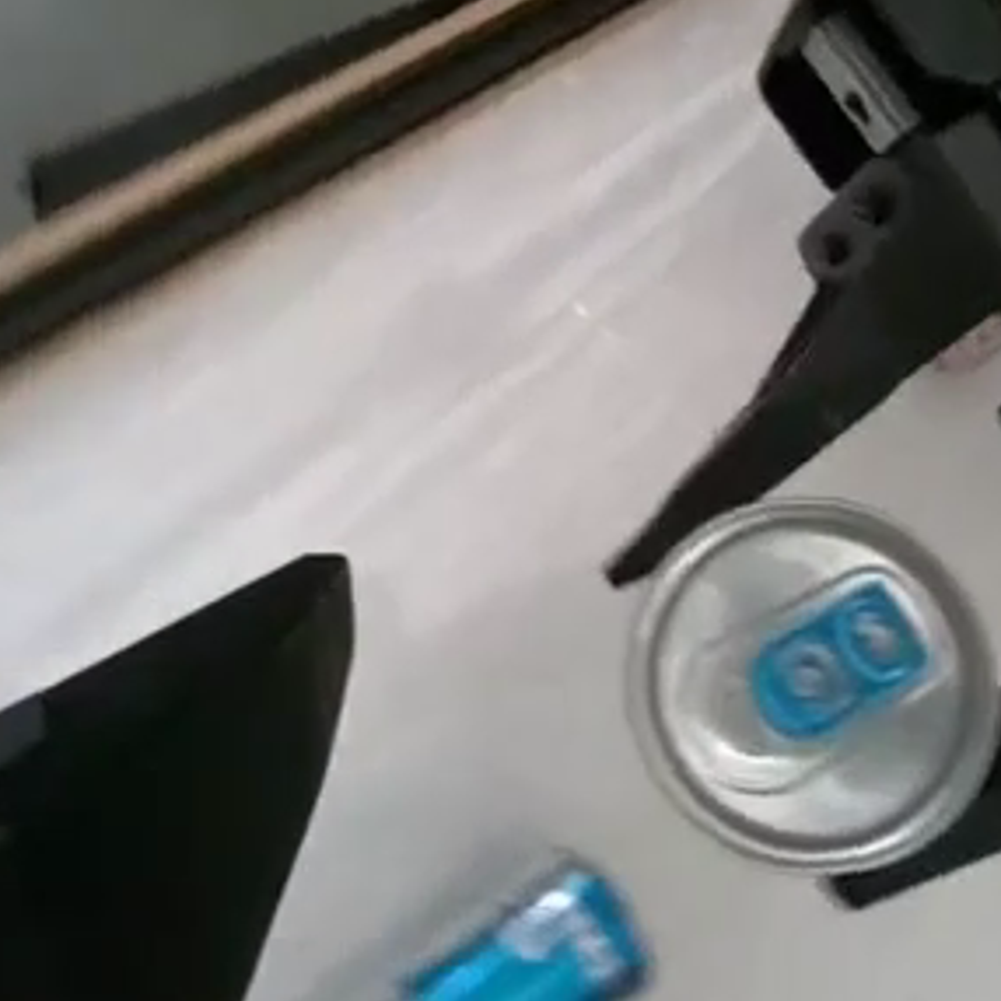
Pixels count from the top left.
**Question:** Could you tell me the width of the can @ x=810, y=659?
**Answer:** ~0.049 metres.

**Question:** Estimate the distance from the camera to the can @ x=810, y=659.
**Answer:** ~0.158 metres.

